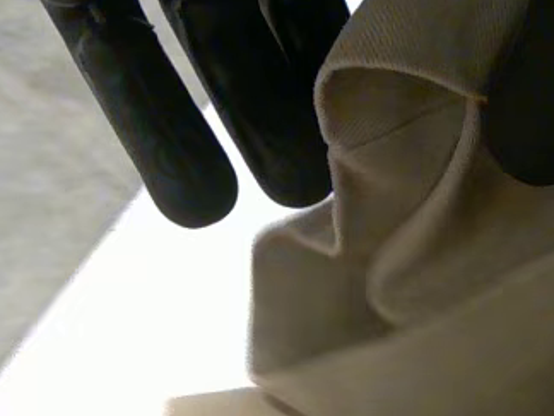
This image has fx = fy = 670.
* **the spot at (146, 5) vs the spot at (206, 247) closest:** spot at (206, 247)
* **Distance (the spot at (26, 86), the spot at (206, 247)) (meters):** 0.25
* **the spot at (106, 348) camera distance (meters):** 0.40
